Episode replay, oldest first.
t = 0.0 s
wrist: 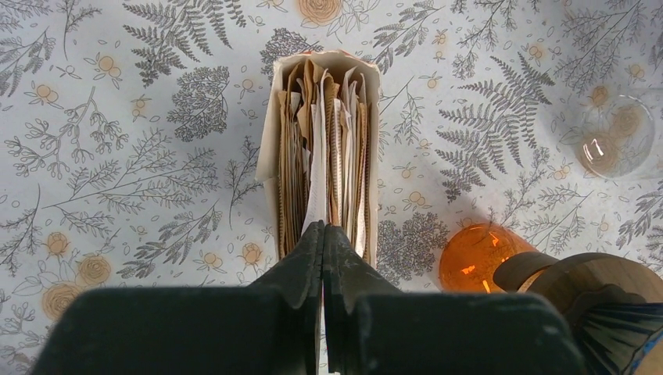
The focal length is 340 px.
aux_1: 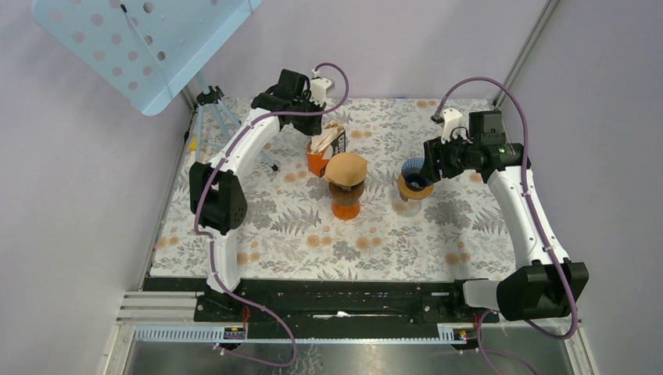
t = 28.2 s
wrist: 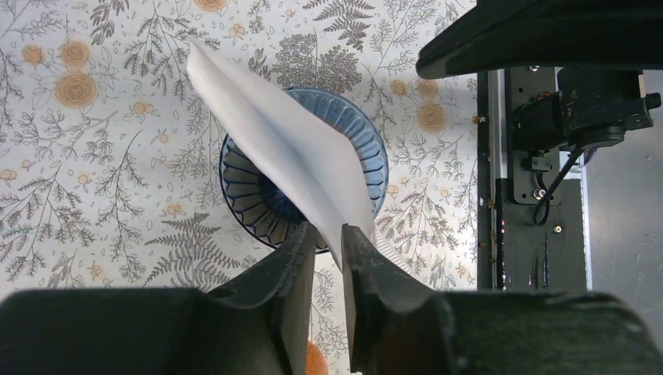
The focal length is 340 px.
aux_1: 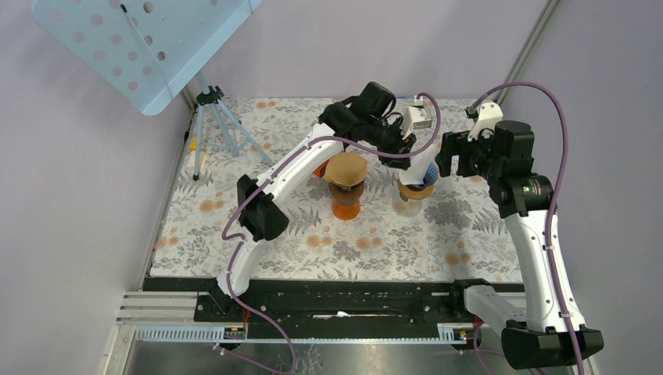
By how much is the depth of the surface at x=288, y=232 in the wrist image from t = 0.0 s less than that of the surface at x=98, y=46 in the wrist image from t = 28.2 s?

180 mm.

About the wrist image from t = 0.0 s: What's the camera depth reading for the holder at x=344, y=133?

Roughly 184 mm.

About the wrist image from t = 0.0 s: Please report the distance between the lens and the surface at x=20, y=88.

Roughly 287 mm.

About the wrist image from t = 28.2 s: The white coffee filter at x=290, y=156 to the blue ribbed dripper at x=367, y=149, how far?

Roughly 70 mm.

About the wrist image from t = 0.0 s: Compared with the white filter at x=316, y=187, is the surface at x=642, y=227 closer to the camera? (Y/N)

N.

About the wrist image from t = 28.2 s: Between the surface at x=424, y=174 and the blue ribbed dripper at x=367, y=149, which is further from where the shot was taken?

The surface at x=424, y=174.

